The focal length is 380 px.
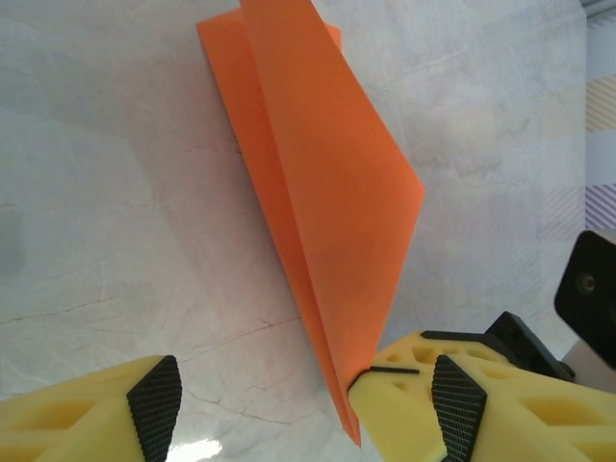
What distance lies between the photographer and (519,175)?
1.279ft

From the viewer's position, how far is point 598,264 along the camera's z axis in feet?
0.449

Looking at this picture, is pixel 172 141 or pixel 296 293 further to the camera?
pixel 296 293

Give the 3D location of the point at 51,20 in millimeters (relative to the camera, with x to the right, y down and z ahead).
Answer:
(-81, -68, 121)

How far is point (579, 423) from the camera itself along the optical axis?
65 millimetres

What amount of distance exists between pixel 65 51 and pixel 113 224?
0.193 ft

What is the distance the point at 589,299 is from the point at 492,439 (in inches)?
4.15

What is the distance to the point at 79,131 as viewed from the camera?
0.126m

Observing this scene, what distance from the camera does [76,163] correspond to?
4.92 inches

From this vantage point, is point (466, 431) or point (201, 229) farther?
point (201, 229)

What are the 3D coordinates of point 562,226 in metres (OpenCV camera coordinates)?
(0.339, -0.007, 0.488)

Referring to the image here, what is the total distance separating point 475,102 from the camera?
325mm

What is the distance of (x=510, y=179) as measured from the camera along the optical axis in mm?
374

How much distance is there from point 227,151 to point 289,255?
0.176 feet

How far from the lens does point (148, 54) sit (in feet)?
0.463

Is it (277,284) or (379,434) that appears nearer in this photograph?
(379,434)

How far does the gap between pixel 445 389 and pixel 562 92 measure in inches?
22.22

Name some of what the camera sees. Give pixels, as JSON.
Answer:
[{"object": "raised ridge", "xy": [318, 192]}]
